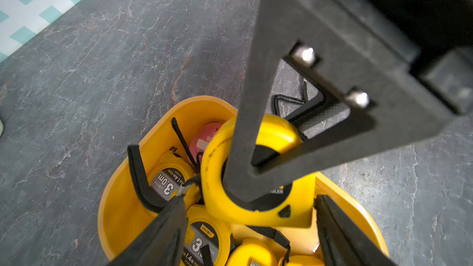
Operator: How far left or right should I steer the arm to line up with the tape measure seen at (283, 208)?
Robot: Right 1.7 centimeters
